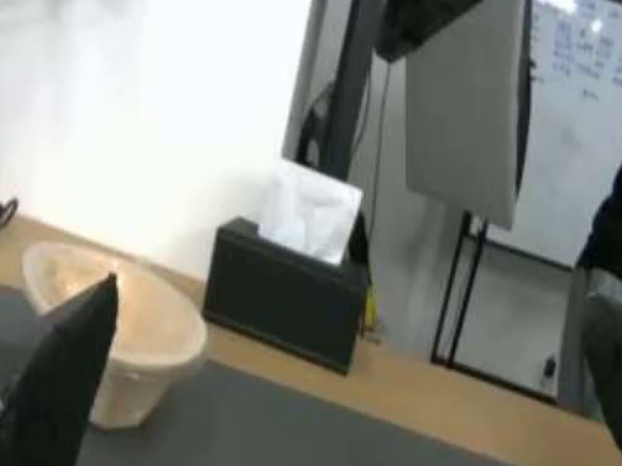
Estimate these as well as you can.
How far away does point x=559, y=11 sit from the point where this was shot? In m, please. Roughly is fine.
2.7

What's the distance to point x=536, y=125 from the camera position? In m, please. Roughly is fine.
2.8

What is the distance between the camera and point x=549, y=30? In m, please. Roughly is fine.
2.7

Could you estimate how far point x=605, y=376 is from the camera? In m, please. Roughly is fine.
0.1

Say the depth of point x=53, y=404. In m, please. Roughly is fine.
0.1

